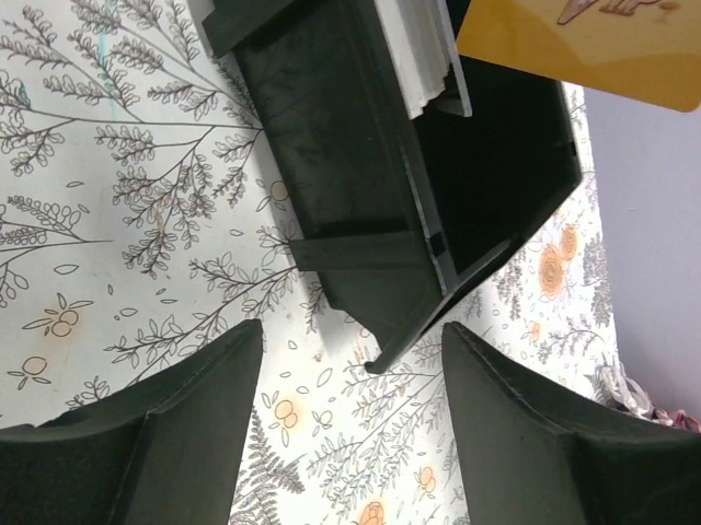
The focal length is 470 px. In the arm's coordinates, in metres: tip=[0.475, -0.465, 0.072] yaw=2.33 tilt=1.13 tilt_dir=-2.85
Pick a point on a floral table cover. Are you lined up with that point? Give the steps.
Floral table cover: at (94, 223)
Where the gripper would land, going straight down: (253, 320)
Offset right in the image: about -0.060 m
Offset up in the image: about 0.032 m
Image right, in the arm's axes = (cos(yaw), sin(yaw)) = (cos(2.33), sin(2.33)) = (-0.688, 0.725)
Image up, in the arm's axes = (-sin(yaw), cos(yaw)) = (-0.725, -0.688)
Move = offset right * image right + offset up * image up = -0.060 * (-0.688, 0.725) + 0.032 * (-0.725, -0.688) = (0.018, -0.066) m
New position = tip + move = (0.475, -0.465) + (0.018, -0.066) = (0.493, -0.531) m
Length of the move = sqrt(0.018^2 + (-0.066)^2) = 0.068 m
Lined up (within 0.02 m)? 0.068 >= 0.02, so no
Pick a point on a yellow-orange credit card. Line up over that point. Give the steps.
Yellow-orange credit card: at (642, 49)
Where the gripper would land, going straight down: (253, 320)
Offset right in the image: about 0.052 m
Offset up in the image: about 0.083 m
Image right, in the arm's axes = (cos(yaw), sin(yaw)) = (cos(2.33), sin(2.33)) = (-0.688, 0.725)
Image up, in the arm's axes = (-sin(yaw), cos(yaw)) = (-0.725, -0.688)
Move = offset right * image right + offset up * image up = 0.052 * (-0.688, 0.725) + 0.083 * (-0.725, -0.688) = (-0.096, -0.019) m
New position = tip + move = (0.475, -0.465) + (-0.096, -0.019) = (0.379, -0.484) m
Length of the move = sqrt((-0.096)^2 + (-0.019)^2) = 0.098 m
Lined up before the move (within 0.02 m)? 0.098 >= 0.02, so no
